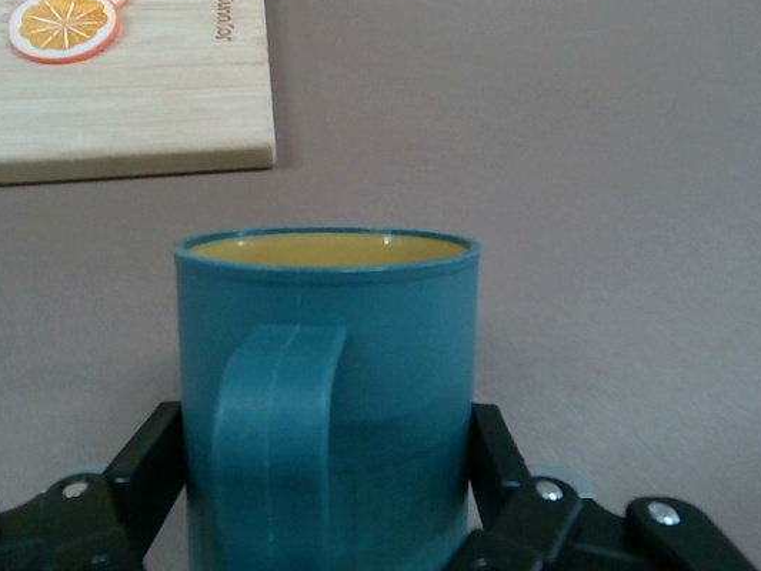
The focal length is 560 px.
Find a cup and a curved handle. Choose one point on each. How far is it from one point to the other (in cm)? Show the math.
Cup: at (327, 339), depth ≈ 10.6 cm
Curved handle: at (270, 428), depth ≈ 9.3 cm
Offset across the image ≈ 1.5 cm
Depth offset = 10.6 − 9.3 = 1.3 cm
Distance = √(offset across the image² + depth offset²) = √(1.5² + 1.3²) = 2.0 cm
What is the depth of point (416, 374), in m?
0.117
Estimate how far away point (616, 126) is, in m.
0.317
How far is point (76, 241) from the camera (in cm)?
24.3
